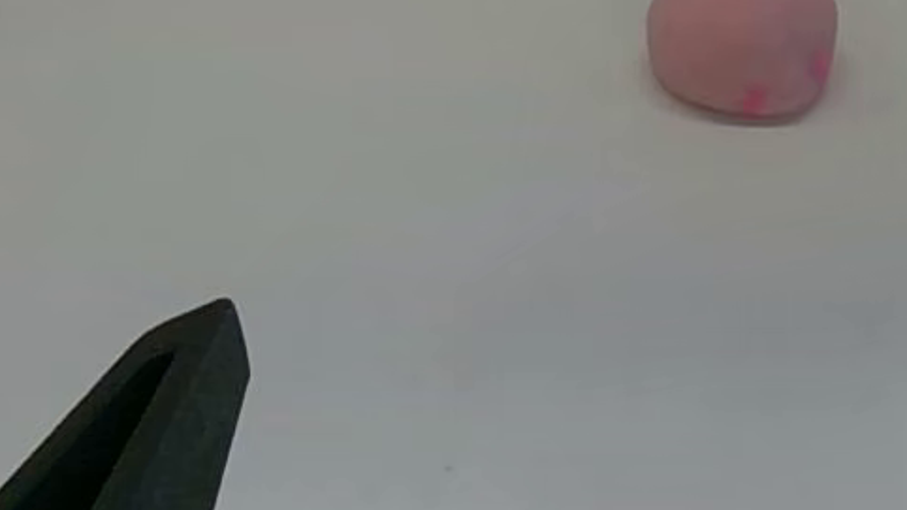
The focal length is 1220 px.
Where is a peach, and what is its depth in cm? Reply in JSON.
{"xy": [742, 25], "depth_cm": 39.6}
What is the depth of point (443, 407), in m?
0.327
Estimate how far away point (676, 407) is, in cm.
32.7
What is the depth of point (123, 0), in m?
0.470
